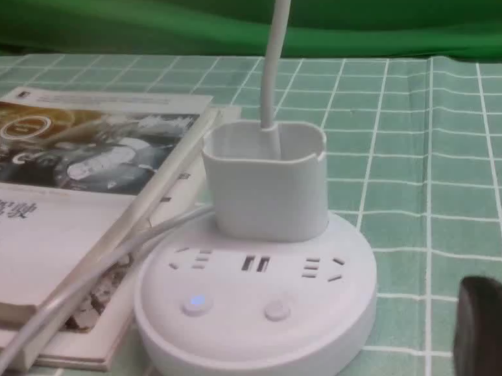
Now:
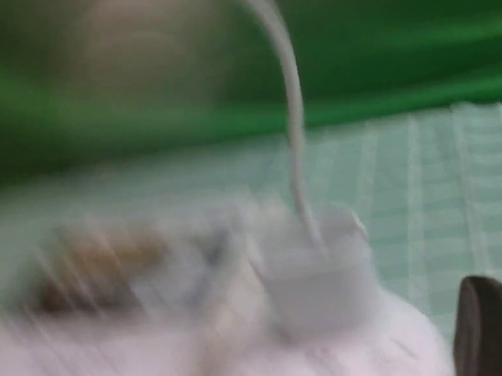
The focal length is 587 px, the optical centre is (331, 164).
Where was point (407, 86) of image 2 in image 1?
[389, 24]
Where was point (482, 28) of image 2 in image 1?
out of view
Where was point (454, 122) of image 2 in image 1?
[430, 72]
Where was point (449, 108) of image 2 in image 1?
[427, 59]
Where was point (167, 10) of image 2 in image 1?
out of view
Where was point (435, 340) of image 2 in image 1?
[375, 268]
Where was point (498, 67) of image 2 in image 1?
[483, 23]
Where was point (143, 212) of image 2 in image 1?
[89, 96]
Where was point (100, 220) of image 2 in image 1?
[41, 95]
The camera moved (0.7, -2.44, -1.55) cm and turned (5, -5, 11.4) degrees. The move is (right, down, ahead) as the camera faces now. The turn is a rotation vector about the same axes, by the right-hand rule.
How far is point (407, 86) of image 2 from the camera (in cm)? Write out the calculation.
In image 1: (389, 24)
Lens distortion: small
Corrected for the turn = (389, 24) rotated by (-5, 5, -11.4) degrees = (416, 62)
Disparity in y = 62 − 86 = -24 px
Pixels from centre = 62 − 164 = -102 px
Depth = (focal length × move down − pixels from centre × move ahead) / disparity = (587 × (-2.44) − (-102) × (-1.55)) / (-24) = (-1432.28 − 158.1) / (-24) = -1590.38 / (-24) = 66.3 cm
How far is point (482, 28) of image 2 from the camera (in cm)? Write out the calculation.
In image 1: out of view, so can't triangulate
Estimated depth ≈ 61.7 cm
